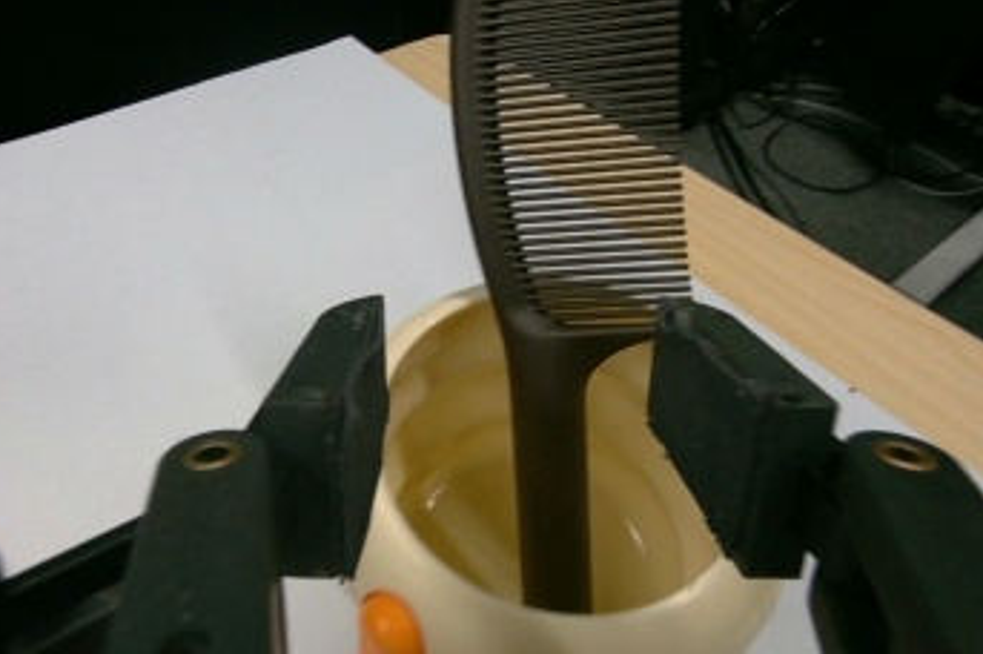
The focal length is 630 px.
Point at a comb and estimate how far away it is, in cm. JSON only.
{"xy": [566, 30], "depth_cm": 10.4}
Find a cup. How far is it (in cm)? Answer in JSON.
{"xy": [674, 600], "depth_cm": 11.0}
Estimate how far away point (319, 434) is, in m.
0.068
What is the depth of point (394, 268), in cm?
30.3
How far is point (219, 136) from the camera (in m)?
0.374
